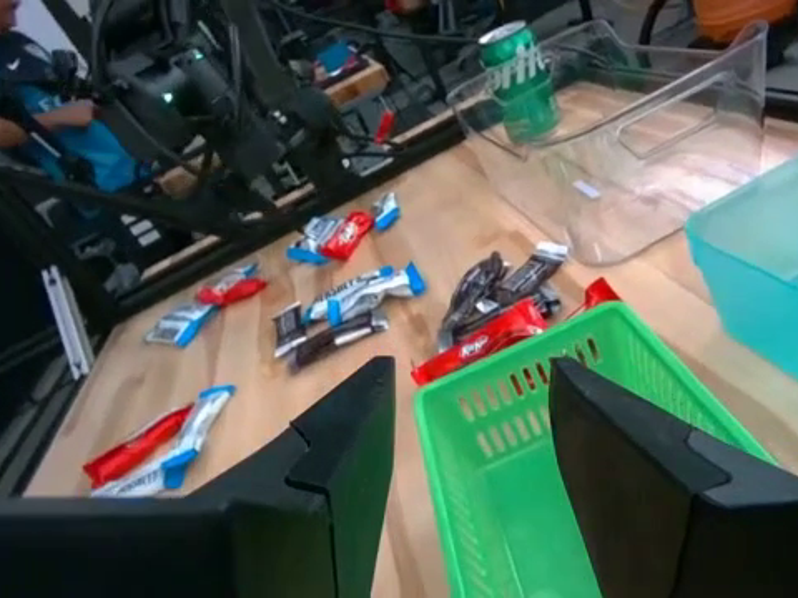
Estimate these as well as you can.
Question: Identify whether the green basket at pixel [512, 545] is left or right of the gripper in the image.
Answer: right

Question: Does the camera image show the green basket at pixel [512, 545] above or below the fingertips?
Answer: below

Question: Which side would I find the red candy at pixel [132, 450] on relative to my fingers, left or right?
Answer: left

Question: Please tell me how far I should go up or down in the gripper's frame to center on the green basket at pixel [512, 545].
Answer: 13.7 cm down

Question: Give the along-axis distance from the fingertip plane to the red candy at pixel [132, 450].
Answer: 26.2 cm

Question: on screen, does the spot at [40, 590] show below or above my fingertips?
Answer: below

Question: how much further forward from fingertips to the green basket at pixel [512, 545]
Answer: 9.4 cm

